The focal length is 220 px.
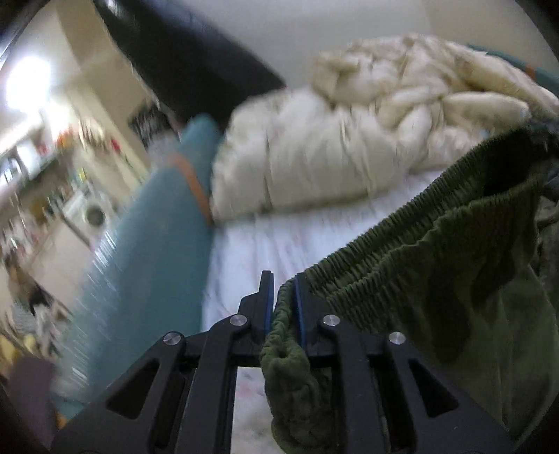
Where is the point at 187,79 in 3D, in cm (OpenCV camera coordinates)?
(-32.8, -51.9, 58.5)

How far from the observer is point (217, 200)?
0.419 m

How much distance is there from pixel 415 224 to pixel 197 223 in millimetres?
407

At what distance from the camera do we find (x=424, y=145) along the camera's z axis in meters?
0.330

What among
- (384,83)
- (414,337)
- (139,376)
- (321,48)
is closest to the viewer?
(139,376)

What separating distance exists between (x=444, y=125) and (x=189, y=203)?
23.17 inches

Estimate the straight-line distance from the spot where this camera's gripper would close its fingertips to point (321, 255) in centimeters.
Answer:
22.1

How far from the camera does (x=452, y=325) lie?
0.375 feet

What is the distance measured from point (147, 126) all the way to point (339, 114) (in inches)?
36.16

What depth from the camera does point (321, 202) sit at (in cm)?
39.1

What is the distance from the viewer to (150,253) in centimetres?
27.2

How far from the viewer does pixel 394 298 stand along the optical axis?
0.404ft

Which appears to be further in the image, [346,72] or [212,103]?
[212,103]

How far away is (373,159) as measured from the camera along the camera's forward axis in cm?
31.3

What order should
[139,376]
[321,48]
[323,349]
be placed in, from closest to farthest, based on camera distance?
[139,376] < [323,349] < [321,48]

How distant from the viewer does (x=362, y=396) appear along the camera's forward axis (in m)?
0.040

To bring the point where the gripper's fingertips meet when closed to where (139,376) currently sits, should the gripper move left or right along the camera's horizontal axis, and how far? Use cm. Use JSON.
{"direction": "left", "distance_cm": 4.3}

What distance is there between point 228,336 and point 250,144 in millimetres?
377

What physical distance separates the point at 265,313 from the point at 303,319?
0.62 inches

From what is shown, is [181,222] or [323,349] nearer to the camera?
[323,349]

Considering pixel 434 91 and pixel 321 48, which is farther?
pixel 321 48

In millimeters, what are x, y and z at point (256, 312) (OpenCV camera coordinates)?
(-10, 36, 83)

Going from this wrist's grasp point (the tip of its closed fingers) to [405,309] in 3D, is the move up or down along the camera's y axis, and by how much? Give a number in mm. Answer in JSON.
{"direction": "down", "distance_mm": 24}

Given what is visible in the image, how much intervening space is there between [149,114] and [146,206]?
78.4 centimetres

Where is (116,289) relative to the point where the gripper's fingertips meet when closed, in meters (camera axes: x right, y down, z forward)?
(-0.192, 0.040, 0.061)

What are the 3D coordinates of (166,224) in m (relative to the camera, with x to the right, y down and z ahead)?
(-0.194, -0.002, 0.331)

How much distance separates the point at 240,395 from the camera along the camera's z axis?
0.697 ft
